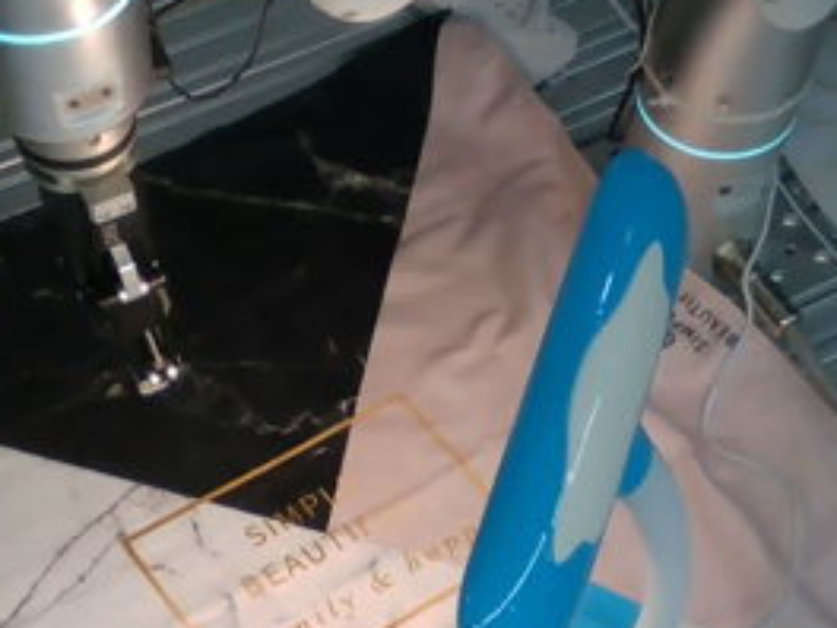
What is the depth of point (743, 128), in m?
1.08
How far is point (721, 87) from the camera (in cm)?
104.8
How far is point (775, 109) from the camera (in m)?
1.07
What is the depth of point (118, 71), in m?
0.75
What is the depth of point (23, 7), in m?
0.69
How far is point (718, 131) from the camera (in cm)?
108.4
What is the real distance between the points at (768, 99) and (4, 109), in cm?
57.3
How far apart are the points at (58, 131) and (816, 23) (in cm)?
54.9
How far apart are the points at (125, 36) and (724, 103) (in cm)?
50.1
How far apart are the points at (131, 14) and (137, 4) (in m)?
0.006
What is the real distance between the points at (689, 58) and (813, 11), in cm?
9.0
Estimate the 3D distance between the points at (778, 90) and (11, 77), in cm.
57.9
